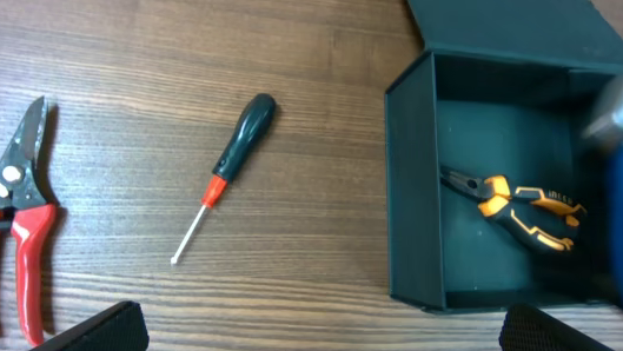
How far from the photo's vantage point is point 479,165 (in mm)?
345

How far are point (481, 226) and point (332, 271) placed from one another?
0.465ft

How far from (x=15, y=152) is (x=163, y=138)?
0.311 feet

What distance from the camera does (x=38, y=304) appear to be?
0.853 ft

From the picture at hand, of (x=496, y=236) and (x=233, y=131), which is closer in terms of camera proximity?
(x=233, y=131)

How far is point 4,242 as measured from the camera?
26.8 centimetres

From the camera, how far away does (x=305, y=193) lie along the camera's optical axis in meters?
0.31

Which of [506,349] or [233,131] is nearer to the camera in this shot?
[506,349]

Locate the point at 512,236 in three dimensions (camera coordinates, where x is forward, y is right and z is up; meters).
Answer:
(0.331, 0.179, -0.054)

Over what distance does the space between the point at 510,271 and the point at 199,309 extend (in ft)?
0.88

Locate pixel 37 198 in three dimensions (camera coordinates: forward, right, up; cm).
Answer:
(26.5, -18.7, -1.6)

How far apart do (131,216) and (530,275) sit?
34.2cm

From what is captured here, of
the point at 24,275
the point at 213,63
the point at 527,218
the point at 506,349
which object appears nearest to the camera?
the point at 506,349

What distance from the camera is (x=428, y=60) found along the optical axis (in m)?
0.27

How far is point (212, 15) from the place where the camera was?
325 mm

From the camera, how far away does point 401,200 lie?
301 mm

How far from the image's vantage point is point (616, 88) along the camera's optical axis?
189 mm

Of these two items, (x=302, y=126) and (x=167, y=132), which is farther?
(x=302, y=126)

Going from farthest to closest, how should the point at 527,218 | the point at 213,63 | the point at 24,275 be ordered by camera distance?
the point at 527,218
the point at 213,63
the point at 24,275

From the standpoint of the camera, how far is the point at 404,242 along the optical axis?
0.953ft

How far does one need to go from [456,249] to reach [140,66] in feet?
0.99

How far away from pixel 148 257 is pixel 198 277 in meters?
0.04

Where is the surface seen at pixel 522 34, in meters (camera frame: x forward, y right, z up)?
(0.294, 0.165, 0.110)
